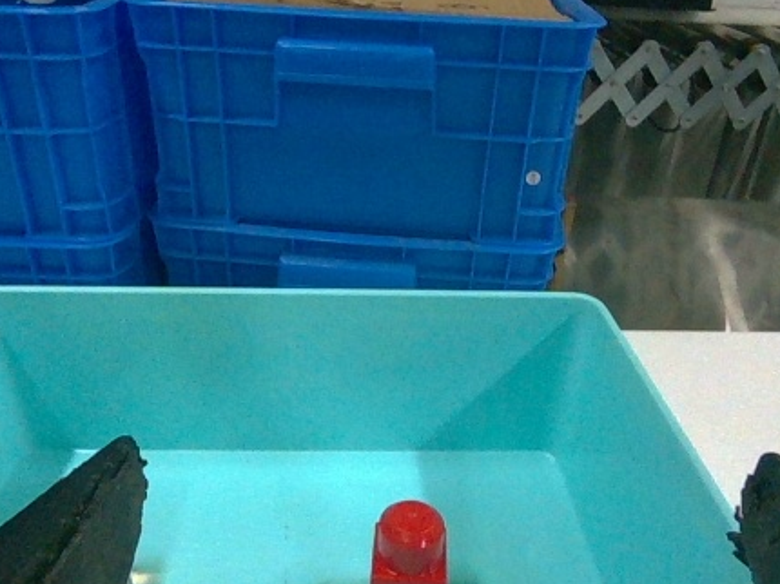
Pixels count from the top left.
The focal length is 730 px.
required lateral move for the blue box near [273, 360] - left
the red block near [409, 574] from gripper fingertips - 20.1 centimeters
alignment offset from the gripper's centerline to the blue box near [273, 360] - 6.5 centimeters left; 14.4 centimeters down
